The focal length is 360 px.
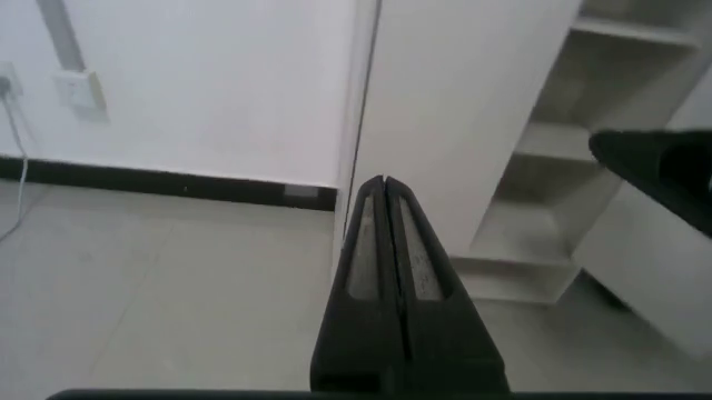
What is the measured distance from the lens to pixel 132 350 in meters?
0.513

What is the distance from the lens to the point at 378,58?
391 mm

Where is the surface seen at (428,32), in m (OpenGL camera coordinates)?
(0.078, 0.179, -0.379)

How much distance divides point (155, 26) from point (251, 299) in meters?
0.466

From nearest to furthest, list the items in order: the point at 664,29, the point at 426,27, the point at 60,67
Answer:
the point at 426,27 → the point at 664,29 → the point at 60,67

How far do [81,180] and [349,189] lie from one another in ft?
1.858

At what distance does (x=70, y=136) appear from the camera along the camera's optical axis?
665 mm

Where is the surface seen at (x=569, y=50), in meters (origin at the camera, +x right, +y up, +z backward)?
(0.352, 0.251, -0.590)

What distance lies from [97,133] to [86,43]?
0.159 m

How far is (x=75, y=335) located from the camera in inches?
20.43

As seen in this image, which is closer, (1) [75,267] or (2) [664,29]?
(2) [664,29]

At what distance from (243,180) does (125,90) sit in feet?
0.823

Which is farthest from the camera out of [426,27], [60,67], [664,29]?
[60,67]

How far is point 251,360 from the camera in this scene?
0.527m

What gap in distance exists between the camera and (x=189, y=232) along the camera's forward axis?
0.680 metres

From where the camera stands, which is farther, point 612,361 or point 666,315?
point 612,361

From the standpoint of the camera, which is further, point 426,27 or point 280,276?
point 280,276

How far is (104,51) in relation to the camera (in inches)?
23.16

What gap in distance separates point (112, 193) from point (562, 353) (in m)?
0.893

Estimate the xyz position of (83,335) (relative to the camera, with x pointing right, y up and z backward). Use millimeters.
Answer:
(-393, -192, -520)

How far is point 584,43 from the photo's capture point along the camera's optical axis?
58.0 cm

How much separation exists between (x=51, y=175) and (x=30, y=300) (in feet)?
0.888

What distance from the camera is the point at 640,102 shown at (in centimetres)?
51.1
